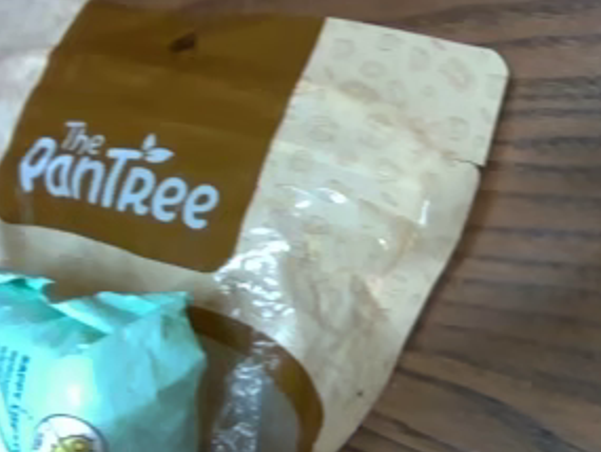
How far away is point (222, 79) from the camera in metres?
0.161

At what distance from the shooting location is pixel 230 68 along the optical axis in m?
0.162

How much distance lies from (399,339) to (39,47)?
118 mm

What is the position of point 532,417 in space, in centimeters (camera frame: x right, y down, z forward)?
(5.5, 4.5, 15.3)

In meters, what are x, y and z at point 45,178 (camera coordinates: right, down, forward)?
(-0.058, -0.011, 0.166)

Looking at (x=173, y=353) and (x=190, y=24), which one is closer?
(x=173, y=353)

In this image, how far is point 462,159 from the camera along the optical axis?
14.5cm

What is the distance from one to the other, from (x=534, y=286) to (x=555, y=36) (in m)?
0.058

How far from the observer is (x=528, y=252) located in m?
0.155

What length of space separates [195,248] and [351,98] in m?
0.046

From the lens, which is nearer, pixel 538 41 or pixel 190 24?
pixel 538 41

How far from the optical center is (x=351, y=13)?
0.179 meters

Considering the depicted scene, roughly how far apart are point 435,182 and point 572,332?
4.8 centimetres

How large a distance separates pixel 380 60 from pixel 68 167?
7.5 centimetres

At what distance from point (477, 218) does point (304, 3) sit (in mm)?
74

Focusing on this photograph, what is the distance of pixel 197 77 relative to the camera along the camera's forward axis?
16.3 centimetres

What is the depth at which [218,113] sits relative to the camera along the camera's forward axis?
0.156 metres

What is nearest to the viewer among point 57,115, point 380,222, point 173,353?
point 173,353

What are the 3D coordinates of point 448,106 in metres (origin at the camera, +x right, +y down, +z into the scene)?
(0.033, -0.026, 0.149)

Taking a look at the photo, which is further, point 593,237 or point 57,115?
point 57,115

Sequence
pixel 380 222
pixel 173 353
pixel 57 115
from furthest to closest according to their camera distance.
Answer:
1. pixel 57 115
2. pixel 380 222
3. pixel 173 353

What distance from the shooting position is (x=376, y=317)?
0.151 meters

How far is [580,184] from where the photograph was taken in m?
0.150
